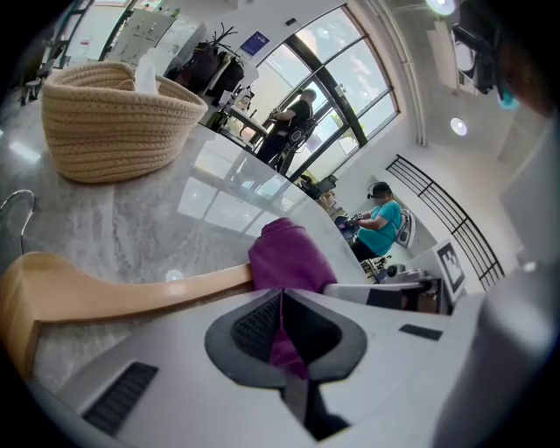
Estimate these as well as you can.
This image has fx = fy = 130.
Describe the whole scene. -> A wide-angle view shows a gripper over a shiny grey table, with a purple cloth and a wooden hanger in front of it. A woven basket with something white in it sits at the upper left. In the background, people are in a bright room with large windows.
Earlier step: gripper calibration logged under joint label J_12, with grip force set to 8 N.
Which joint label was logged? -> J_12
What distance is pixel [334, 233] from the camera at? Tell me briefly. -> 24.1 inches.
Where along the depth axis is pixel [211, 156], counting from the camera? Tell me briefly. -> Somewhere near 9.9 inches.
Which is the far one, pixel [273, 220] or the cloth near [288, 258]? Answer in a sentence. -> Pixel [273, 220] is more distant.
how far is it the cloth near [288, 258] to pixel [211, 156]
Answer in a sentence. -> My estimate is 10.6 inches.
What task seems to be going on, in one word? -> Hanging
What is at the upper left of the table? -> A woven rope basket.
